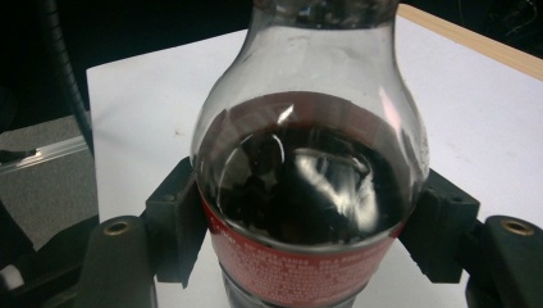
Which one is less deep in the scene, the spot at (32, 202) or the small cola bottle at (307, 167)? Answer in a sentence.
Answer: Out of the spot at (32, 202) and the small cola bottle at (307, 167), closest to the camera is the small cola bottle at (307, 167).
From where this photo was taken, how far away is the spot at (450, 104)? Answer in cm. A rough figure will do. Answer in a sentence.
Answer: In camera coordinates, the spot at (450, 104) has a depth of 31 centimetres.
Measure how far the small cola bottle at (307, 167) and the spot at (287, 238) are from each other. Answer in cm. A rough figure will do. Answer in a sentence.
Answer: The actual distance between the small cola bottle at (307, 167) and the spot at (287, 238) is close to 2 centimetres.
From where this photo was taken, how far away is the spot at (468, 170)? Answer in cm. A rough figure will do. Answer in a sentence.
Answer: The z-distance from the camera to the spot at (468, 170) is 24 centimetres.
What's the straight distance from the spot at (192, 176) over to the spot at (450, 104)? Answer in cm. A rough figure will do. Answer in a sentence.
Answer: The segment joining the spot at (192, 176) and the spot at (450, 104) has a length of 32 centimetres.
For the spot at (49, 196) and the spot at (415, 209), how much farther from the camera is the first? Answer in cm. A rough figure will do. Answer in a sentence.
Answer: Along the optical axis, the spot at (49, 196) is offset behind the spot at (415, 209) by 95 centimetres.
